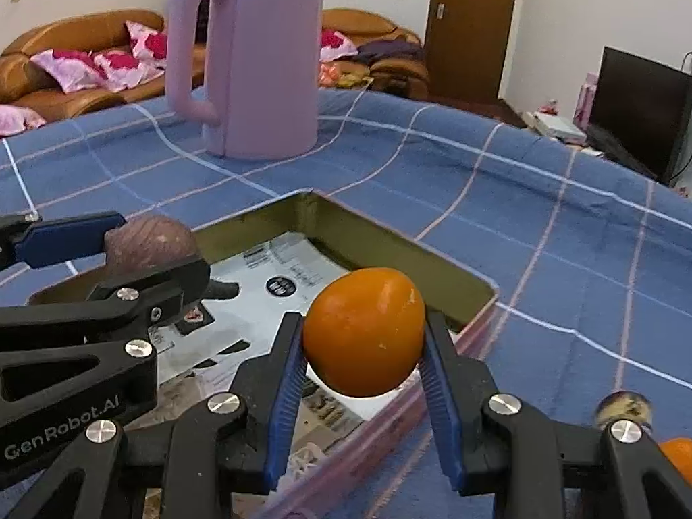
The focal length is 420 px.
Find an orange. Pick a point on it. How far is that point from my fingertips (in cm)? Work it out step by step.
Where the fingertips would meet: pixel (362, 331), depth ≈ 12.9 cm
Orange: pixel (365, 339), depth ≈ 10.0 cm
Forward = object depth - fingertip depth = 10.0 - 12.9 = -2.9 cm
Right of the fingertips ≈ 0.0 cm
Down from the fingertips ≈ -0.6 cm
Straight-line distance = √(forward² + right² + down²) = √((-2.9)² + 0.0² + (-0.6)²) = 3.0 cm
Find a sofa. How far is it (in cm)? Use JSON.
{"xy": [75, 103], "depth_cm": 161.1}
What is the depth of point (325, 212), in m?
0.277
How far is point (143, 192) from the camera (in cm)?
33.7
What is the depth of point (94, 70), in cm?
187.0
